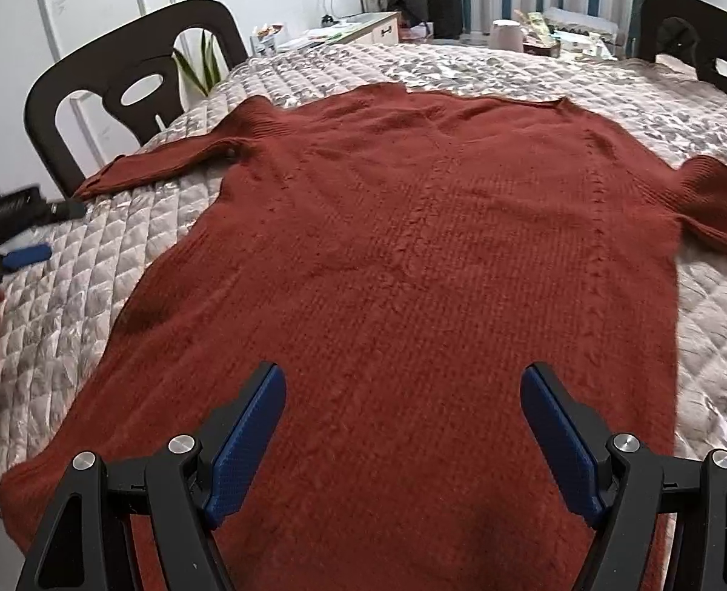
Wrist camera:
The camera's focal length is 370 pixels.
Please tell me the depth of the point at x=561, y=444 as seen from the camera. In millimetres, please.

78

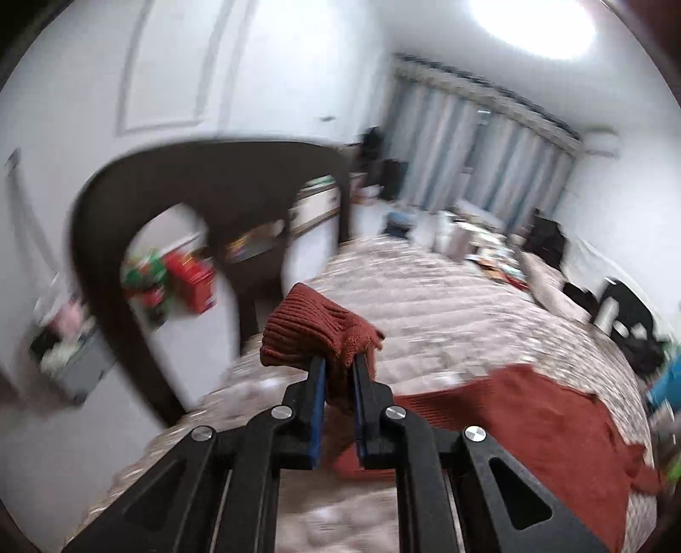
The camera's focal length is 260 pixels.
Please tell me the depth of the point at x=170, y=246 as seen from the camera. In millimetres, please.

1220

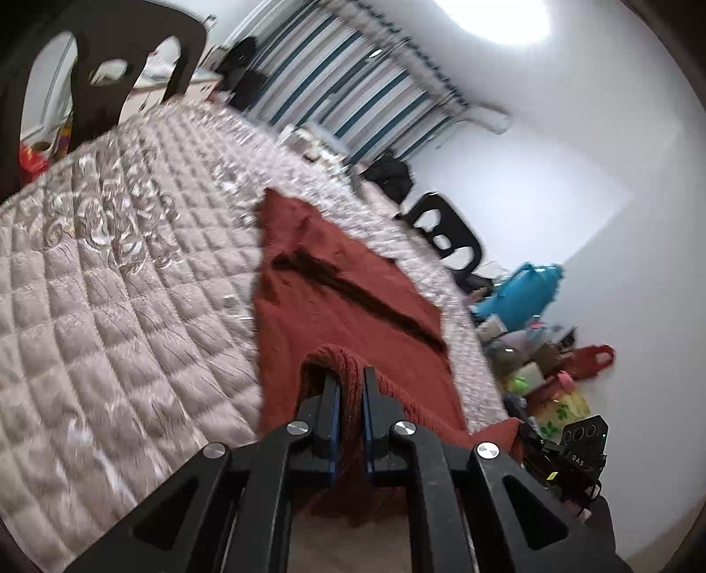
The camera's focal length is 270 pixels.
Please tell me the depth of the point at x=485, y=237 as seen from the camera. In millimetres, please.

2389

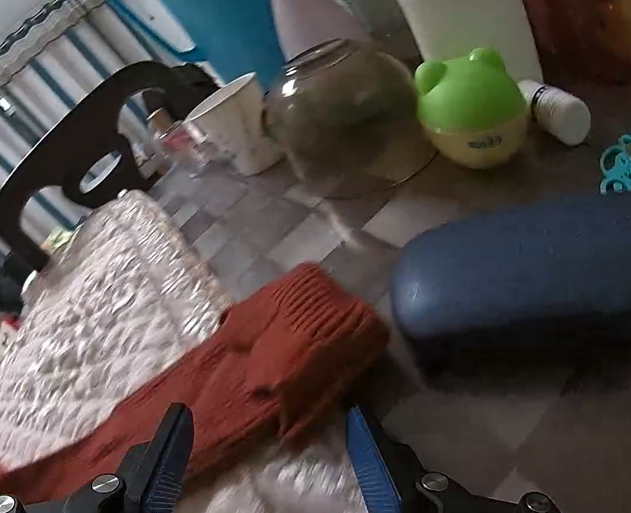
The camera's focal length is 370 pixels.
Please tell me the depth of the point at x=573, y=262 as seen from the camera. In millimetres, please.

93

